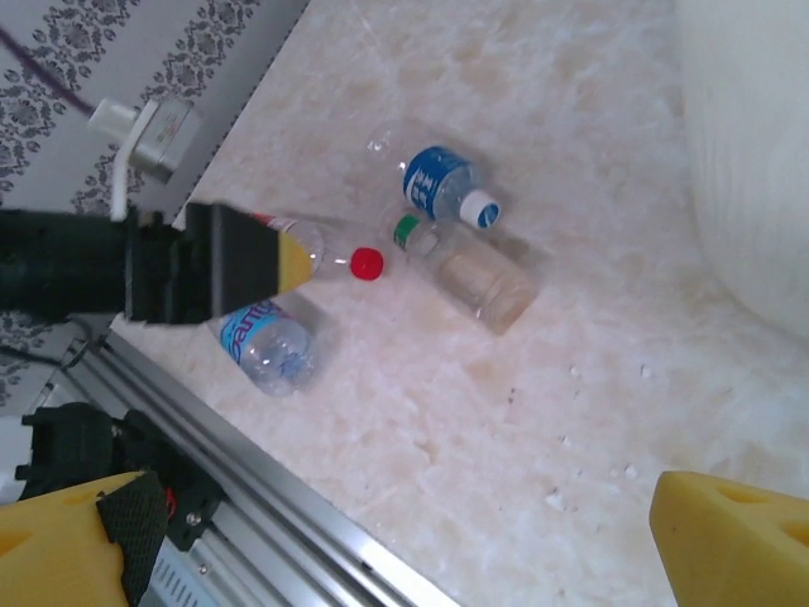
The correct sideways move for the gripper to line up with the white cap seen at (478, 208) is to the right.
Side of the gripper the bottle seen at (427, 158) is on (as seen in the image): right
